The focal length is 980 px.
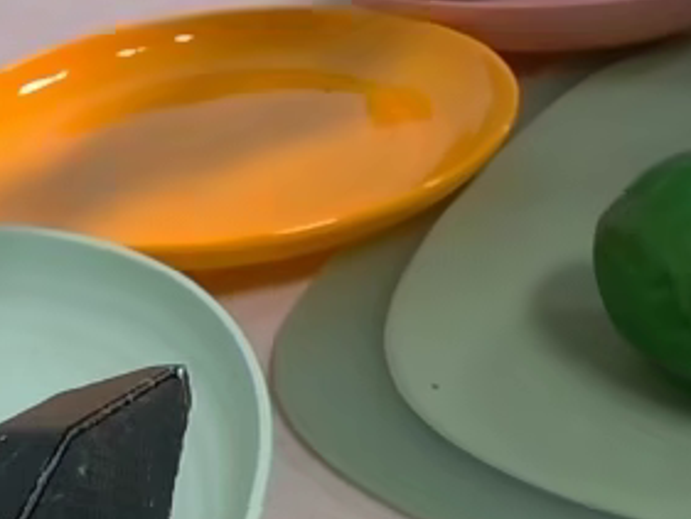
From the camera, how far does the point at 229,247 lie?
0.830 feet

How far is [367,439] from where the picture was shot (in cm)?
21.0

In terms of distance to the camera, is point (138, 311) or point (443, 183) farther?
point (443, 183)

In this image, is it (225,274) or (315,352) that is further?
(225,274)

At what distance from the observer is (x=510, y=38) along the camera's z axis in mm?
375

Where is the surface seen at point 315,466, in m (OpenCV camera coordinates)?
(-0.006, 0.045, 0.207)

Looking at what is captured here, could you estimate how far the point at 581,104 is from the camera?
1.141ft

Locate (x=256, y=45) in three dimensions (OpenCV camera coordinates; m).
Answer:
(-0.035, -0.085, 0.398)

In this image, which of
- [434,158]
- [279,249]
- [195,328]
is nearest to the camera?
[195,328]

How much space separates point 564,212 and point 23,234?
0.487ft

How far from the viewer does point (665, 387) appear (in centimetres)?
21.1

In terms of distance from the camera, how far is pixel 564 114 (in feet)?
1.12

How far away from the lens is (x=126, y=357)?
229mm

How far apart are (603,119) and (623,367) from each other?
0.14 m

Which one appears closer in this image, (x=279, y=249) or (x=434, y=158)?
(x=279, y=249)

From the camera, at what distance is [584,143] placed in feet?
1.05

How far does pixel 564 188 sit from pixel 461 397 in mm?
102

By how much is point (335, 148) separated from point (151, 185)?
6.1cm

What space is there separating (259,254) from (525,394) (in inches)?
3.22

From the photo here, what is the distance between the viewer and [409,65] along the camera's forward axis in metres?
0.37

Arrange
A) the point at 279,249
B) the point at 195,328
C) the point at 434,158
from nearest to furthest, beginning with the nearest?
the point at 195,328 < the point at 279,249 < the point at 434,158

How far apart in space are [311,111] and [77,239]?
0.13 m

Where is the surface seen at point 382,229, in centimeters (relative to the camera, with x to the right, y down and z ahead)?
(1.1, -0.8, 28.0)
